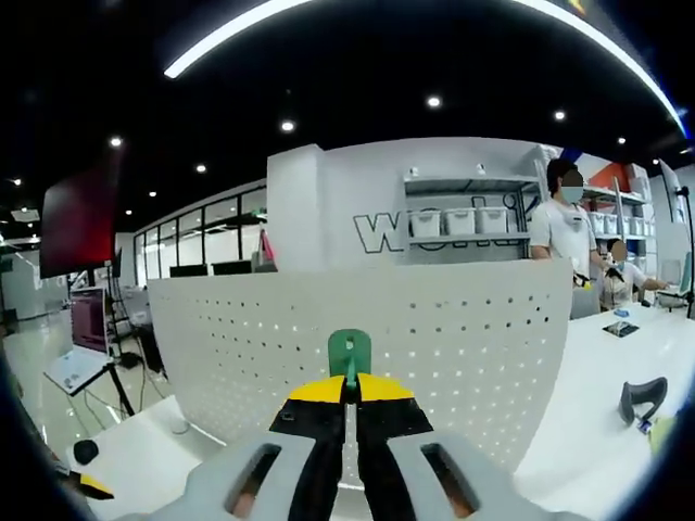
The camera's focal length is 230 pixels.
<question>I need to know if pixel (x=346, y=390) is closer than 20 centimetres to the camera.</question>
<answer>Yes.</answer>
<question>How far is pixel (x=289, y=149) to pixel (x=377, y=426)? No need to be exact. Say it as you would aloud.</question>
<answer>Three hundred thirty-nine centimetres.</answer>
<question>Does pixel (x=479, y=316) or pixel (x=377, y=426) sit farther from the camera?</question>
<answer>Pixel (x=479, y=316).</answer>
<question>Any idea how far pixel (x=249, y=279) is from pixel (x=479, y=316)? No need to be exact. Say it as you would aloud.</question>
<answer>Twenty-six centimetres.</answer>
<question>So how far away from us is pixel (x=324, y=231) in this picture? No need to be exact. Say it as you would aloud.</question>
<answer>Two hundred sixty-eight centimetres.</answer>
<question>Guess how far pixel (x=249, y=279) is from the lens. No need to be exact. Say it as you would aloud.</question>
<answer>Twenty-six centimetres.</answer>
<question>Check if pixel (x=516, y=224) is closer to camera than pixel (x=289, y=149).</question>
<answer>Yes.</answer>
<question>Calculate the distance from pixel (x=516, y=224) to pixel (x=324, y=231). No need to be exact. Say it as you would aloud.</question>
<answer>Two hundred thirty-six centimetres.</answer>
